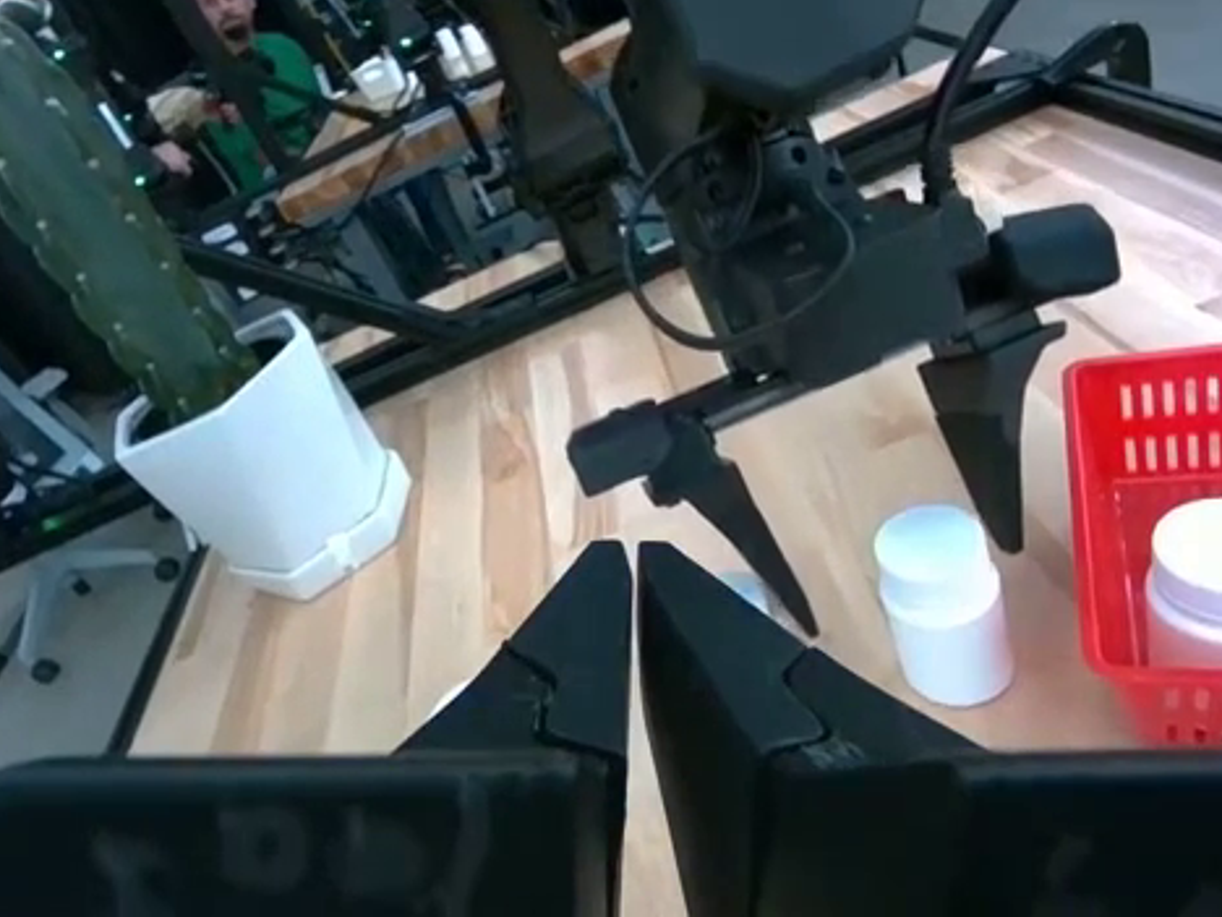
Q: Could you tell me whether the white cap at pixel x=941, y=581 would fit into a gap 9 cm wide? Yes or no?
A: Yes
